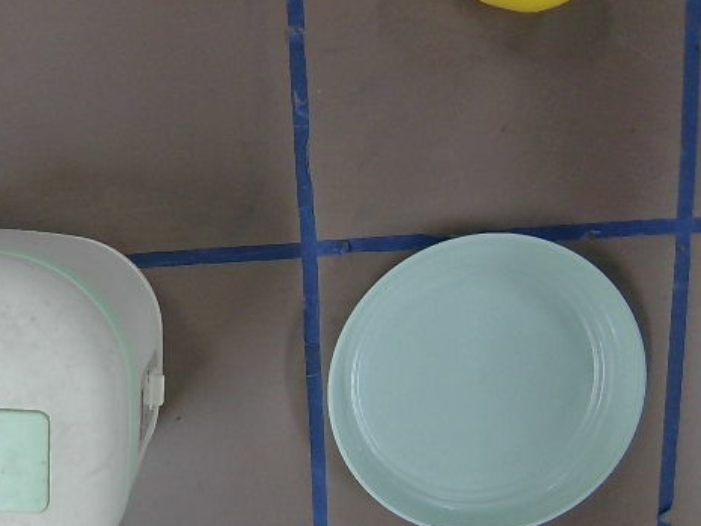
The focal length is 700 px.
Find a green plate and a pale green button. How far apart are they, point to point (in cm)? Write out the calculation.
Green plate: pixel (489, 371), depth ≈ 45.7 cm
Pale green button: pixel (15, 433), depth ≈ 28.6 cm
Offset across the image ≈ 25.2 cm
Depth offset = 45.7 − 28.6 = 17.1 cm
Distance = √(offset across the image² + depth offset²) = √(25.2² + 17.1²) = 30.5 cm
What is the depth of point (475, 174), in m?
0.44
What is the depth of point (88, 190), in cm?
44.8
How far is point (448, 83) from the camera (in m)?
0.43
